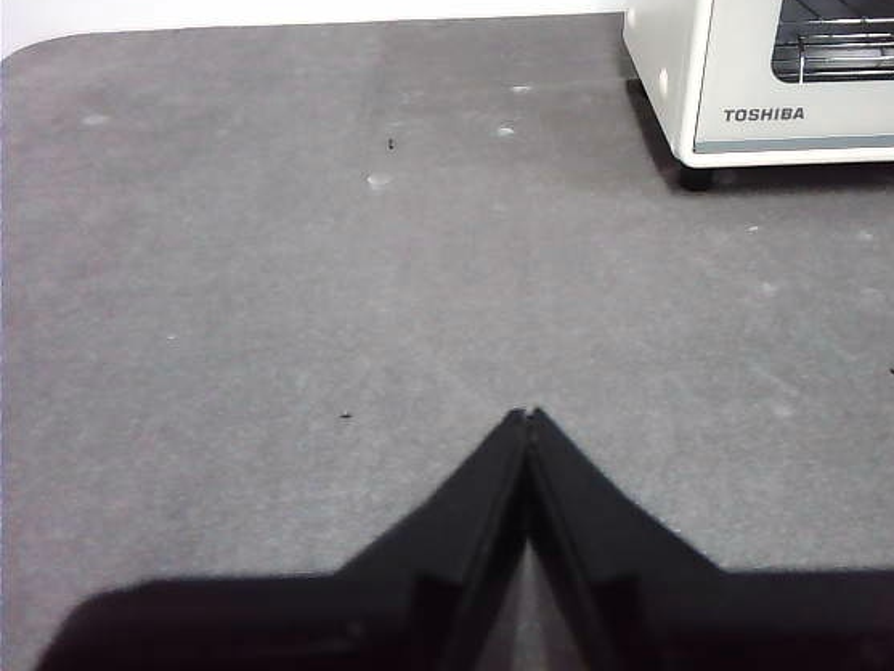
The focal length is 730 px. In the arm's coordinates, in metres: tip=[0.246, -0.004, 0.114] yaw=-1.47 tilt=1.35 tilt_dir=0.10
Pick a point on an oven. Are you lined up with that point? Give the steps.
Oven: pixel (739, 31)
Going straight down, the gripper lands: below the picture
Offset right in the picture ~ 0.101 m
Offset up in the picture ~ 0.268 m
Picture right, in the arm's axes = (cos(yaw), sin(yaw)) = (cos(-1.47), sin(-1.47)) = (0.101, -0.995)
Picture up, in the arm's axes = (-sin(yaw), cos(yaw)) = (0.995, 0.101)
Move = offset right * picture right + offset up * picture up = 0.101 * (0.101, -0.995) + 0.268 * (0.995, 0.101) = (0.277, -0.073) m
Target = tip + move = (0.246, -0.004) + (0.277, -0.073) = (0.523, -0.077) m
Length of the move = sqrt(0.277**2 + (-0.073)**2) = 0.286 m
Lined up (within 0.02 m)? 0.286 >= 0.02, so no
